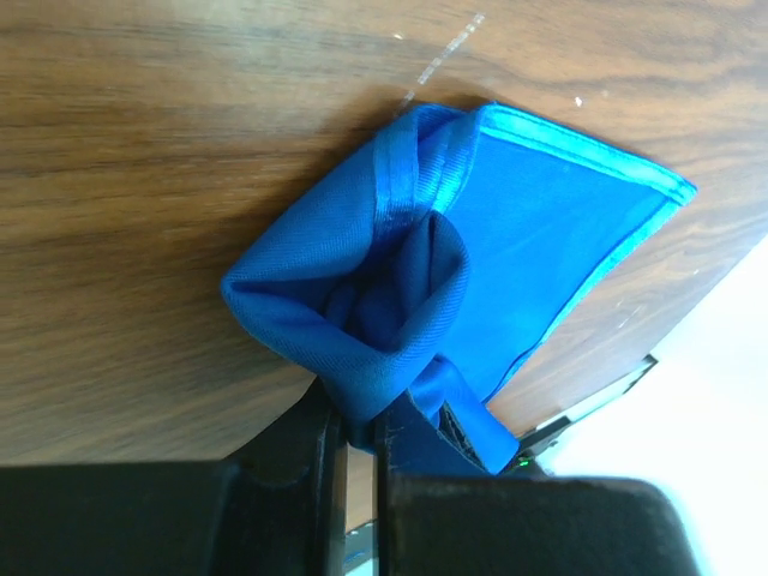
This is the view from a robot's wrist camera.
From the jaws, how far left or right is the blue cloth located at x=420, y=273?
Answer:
Right: 0.6 inches.
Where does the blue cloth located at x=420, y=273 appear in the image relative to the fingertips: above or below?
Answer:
Above.
